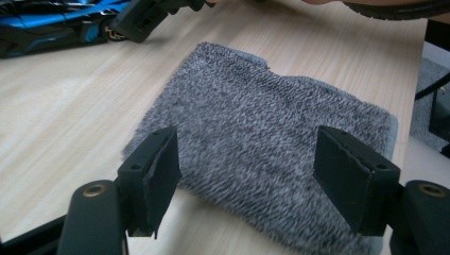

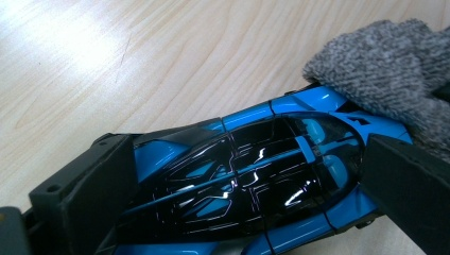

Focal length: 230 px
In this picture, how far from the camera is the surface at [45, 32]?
Roughly 173 mm from the viewpoint.
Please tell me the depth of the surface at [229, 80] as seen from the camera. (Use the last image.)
Maybe 149 mm.
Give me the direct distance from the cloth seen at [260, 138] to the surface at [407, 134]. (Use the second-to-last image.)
About 126 mm apart.
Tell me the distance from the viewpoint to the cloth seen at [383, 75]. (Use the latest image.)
About 105 mm from the camera.
